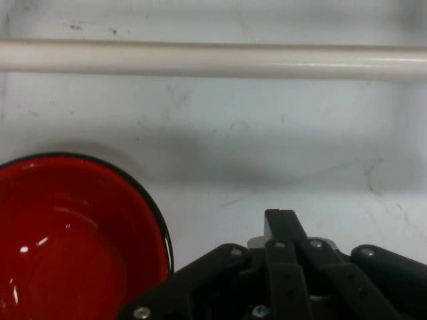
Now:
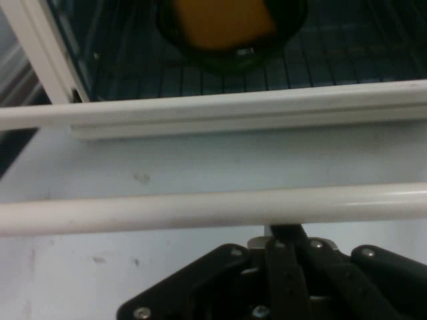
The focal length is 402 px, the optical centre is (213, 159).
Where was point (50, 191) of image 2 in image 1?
out of view
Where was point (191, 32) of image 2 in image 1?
out of view
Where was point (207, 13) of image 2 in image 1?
out of view
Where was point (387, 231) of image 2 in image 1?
[366, 17]
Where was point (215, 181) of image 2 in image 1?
out of view
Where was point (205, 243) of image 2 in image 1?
[184, 20]
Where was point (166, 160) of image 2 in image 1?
out of view
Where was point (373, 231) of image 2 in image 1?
[352, 17]
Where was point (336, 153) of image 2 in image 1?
out of view
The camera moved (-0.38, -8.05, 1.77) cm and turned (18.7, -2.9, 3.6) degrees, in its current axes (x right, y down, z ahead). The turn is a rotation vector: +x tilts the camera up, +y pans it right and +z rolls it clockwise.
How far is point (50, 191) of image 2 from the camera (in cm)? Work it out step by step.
Same point in image 1: out of view, so can't triangulate
Estimated depth ≈ 43.9 cm
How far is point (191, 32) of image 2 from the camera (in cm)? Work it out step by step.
Same point in image 1: out of view, so can't triangulate
Estimated depth ≈ 43.8 cm
